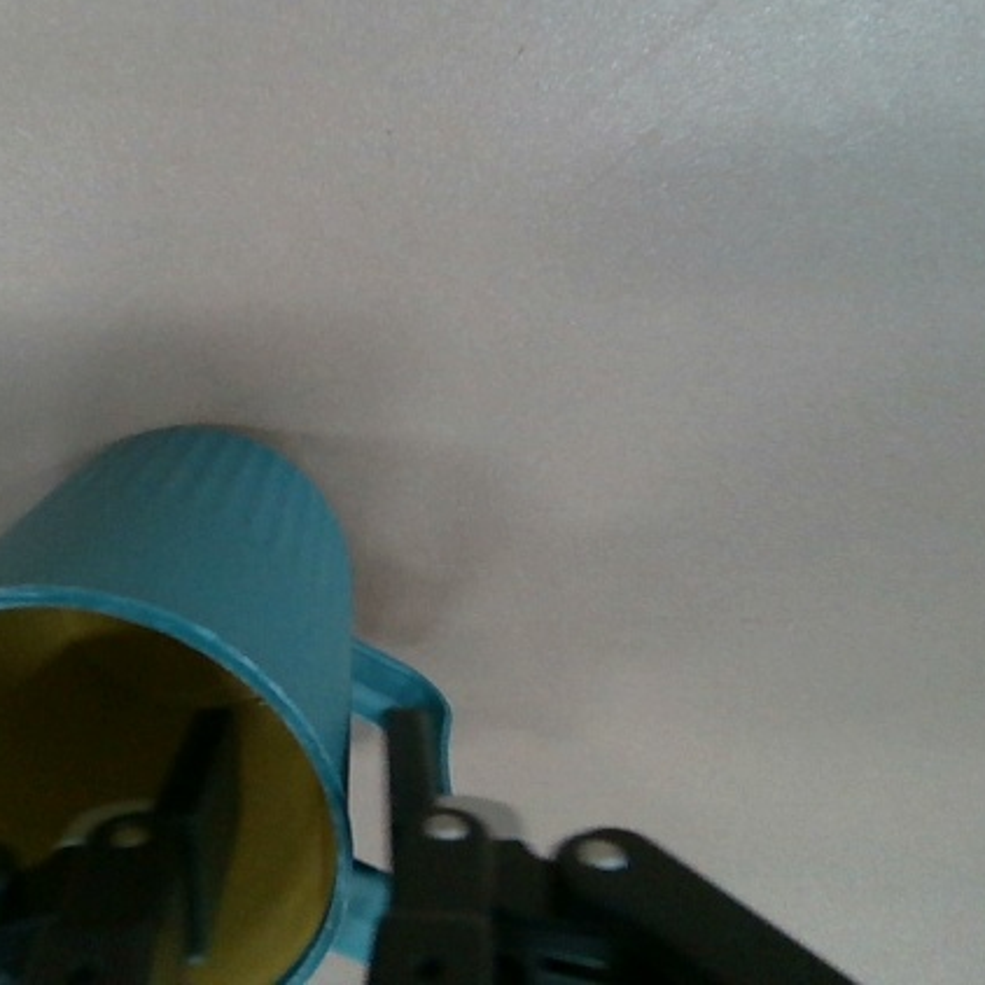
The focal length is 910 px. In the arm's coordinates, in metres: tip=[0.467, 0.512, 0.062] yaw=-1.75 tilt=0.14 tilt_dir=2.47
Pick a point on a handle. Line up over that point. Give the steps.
Handle: at (386, 682)
Spot straight below the gripper: (336, 618)
Error right in the image ≈ 0.013 m
Error up in the image ≈ -0.004 m
Image right, in the arm's axes = (cos(yaw), sin(yaw)) = (cos(-1.75), sin(-1.75)) = (-0.178, -0.984)
Image up, in the arm's axes = (-sin(yaw), cos(yaw)) = (0.984, -0.178)
Move = error right * image right + error up * image up = 0.013 * (-0.178, -0.984) + (-0.004) * (0.984, -0.178) = (-0.006, -0.012) m
Target = tip + move = (0.467, 0.512) + (-0.006, -0.012) = (0.461, 0.500) m
Length of the move = sqrt((-0.006)^2 + (-0.012)^2) = 0.013 m
Lined up to begin with (within 0.02 m)? 0.013 < 0.02, so yes
